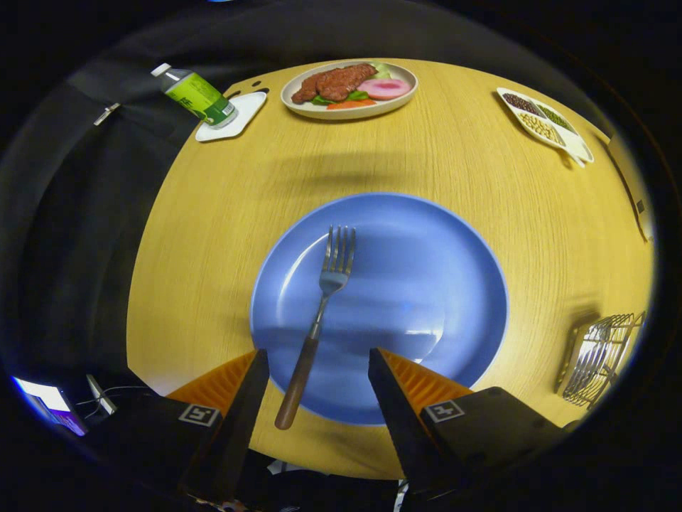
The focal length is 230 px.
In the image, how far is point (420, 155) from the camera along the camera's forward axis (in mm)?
214

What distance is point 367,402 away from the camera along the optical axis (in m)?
0.15

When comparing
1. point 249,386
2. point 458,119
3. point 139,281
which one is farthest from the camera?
point 139,281

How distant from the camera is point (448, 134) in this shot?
0.21 metres

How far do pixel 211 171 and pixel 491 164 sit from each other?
1.214 ft

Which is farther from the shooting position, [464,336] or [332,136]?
[332,136]

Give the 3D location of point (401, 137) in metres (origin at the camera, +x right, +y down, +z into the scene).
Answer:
(0.071, -0.153, 0.226)

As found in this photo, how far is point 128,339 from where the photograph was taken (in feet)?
0.86

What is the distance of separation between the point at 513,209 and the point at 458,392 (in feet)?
0.63

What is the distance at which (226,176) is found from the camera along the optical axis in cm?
27.8

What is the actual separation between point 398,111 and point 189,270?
1.174 ft

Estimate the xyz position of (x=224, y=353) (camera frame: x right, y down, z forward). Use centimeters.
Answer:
(-12.3, 12.0, 20.7)

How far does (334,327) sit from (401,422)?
0.373 feet

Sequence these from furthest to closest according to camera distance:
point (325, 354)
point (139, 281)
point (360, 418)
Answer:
point (139, 281), point (325, 354), point (360, 418)

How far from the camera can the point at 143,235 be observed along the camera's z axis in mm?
308

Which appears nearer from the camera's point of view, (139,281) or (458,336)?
(458,336)

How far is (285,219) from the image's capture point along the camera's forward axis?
0.761 ft

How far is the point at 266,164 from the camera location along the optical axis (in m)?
0.26

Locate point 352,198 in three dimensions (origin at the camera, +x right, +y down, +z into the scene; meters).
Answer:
(0.010, -0.054, 0.185)

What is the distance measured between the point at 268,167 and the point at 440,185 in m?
0.20

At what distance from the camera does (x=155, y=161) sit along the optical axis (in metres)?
0.51

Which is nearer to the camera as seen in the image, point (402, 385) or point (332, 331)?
point (402, 385)

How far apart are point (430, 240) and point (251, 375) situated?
6.68 inches
